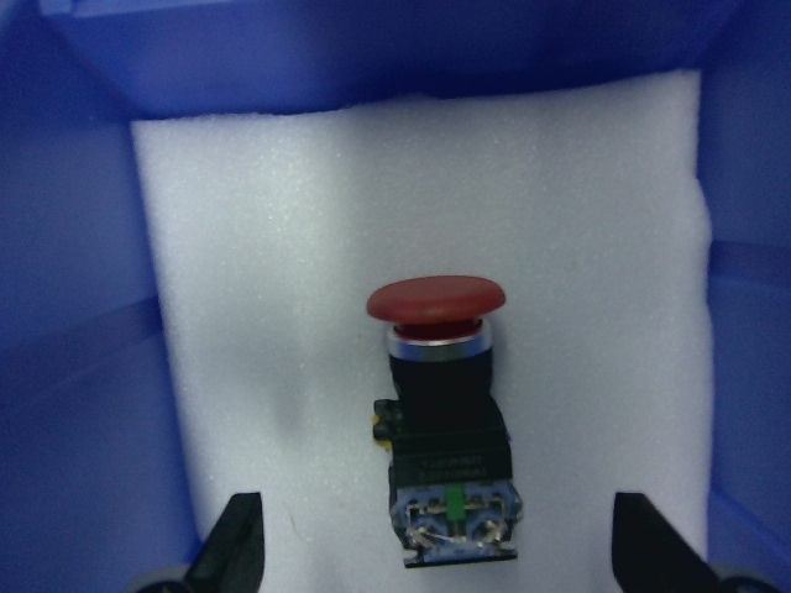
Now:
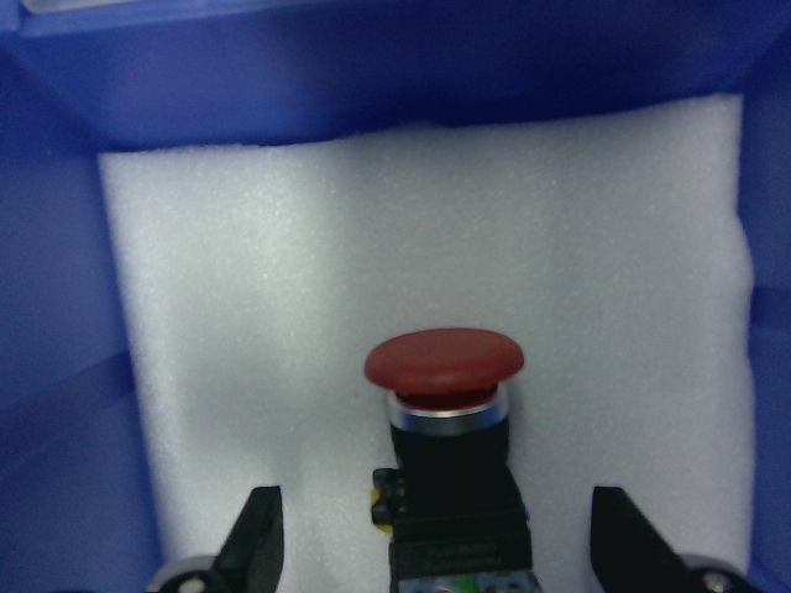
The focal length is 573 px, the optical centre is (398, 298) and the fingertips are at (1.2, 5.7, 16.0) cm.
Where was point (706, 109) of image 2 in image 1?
[668, 83]
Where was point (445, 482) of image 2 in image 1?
[437, 405]
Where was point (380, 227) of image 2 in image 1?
[380, 187]
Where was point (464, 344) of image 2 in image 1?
[453, 285]
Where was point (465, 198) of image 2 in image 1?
[455, 161]
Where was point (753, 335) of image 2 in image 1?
[711, 284]
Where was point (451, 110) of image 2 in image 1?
[443, 83]
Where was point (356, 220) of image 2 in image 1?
[359, 181]
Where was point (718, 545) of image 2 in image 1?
[681, 473]
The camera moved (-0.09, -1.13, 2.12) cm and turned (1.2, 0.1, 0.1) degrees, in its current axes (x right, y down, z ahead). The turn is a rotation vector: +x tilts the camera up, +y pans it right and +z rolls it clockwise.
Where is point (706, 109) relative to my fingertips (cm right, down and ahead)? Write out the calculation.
Match in image 1: (668, 83)
Lens distortion: small
Corrected for the turn = (668, 83) rotated by (-1.2, -0.1, -0.1) degrees = (664, 96)
Shift in x = 664 - 706 = -42 px
Pixels from centre = 664 - 398 = 266 px
Depth = (focal length * move right - pixels from centre * move ahead) / shift = (573 * (-0.09) - 266 * 2.12) / (-42) = (-51.57 - 563.92) / (-42) = -615.49 / (-42) = 14.7 cm
Right of the camera = (x - centre x) * depth / focal length = (706 - 398) * 14.7 / 573 = 7.9 cm
Down from the camera = (y - centre y) * depth / focal length = (109 - 298) * 14.7 / 573 = -4.8 cm
From the fingertips = (right, down, depth) - fingertips = (7.9, -4.8, 14.7) - (1.2, 5.7, 16.0) = (6.7, -10.5, -1.3) cm
Between the fingers? no
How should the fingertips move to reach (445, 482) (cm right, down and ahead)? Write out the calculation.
Match in image 1: (437, 405)
Lens distortion: small
Corrected for the turn = (437, 405) rotated by (-1.2, -0.1, -0.1) degrees = (436, 417)
Shift in y = 417 - 482 = -65 px
Pixels from centre = 417 - 298 = 119 px
Depth = (focal length * move down - pixels from centre * move ahead) / shift = (573 * (-1.13) - 119 * 2.12) / (-65) = (-647.49 - 252.28) / (-65) = -899.77 / (-65) = 13.8 cm
Right of the camera = (x - centre x) * depth / focal length = (445 - 398) * 13.8 / 573 = 1.1 cm
Down from the camera = (y - centre y) * depth / focal length = (482 - 298) * 13.8 / 573 = 4.4 cm
From the fingertips = (right, down, depth) - fingertips = (1.1, 4.4, 13.8) - (1.2, 5.7, 16.0) = (-0.1, -1.3, -2.2) cm
Between the fingers? maybe
